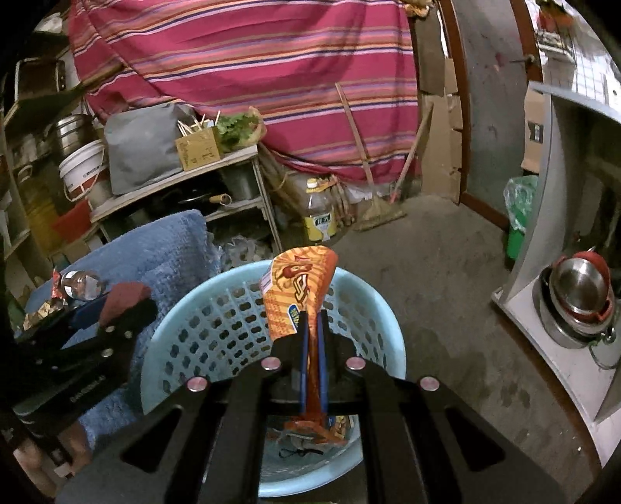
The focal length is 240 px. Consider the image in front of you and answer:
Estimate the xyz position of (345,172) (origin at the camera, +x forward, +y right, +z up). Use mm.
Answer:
(1278, 189, 460)

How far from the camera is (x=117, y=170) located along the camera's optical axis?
2.567ft

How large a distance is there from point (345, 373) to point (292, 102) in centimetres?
126.7

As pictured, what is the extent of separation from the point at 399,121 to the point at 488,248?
86.6cm

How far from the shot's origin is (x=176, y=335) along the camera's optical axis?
0.748ft

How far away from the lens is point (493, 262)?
0.877 metres

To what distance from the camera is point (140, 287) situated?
0.149m

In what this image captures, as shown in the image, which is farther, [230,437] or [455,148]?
[455,148]

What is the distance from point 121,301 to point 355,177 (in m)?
1.314

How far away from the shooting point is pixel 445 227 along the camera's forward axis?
1.149 metres

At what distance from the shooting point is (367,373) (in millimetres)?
74

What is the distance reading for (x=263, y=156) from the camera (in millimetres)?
1002

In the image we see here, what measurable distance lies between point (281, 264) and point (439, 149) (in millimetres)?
1530

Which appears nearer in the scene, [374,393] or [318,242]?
[374,393]

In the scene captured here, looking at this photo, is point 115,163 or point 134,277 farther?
point 115,163

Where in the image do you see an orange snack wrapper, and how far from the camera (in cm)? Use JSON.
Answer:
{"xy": [297, 294], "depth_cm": 14.6}

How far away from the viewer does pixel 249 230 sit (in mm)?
1108

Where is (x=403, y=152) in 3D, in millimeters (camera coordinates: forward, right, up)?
(1298, 564, 625)
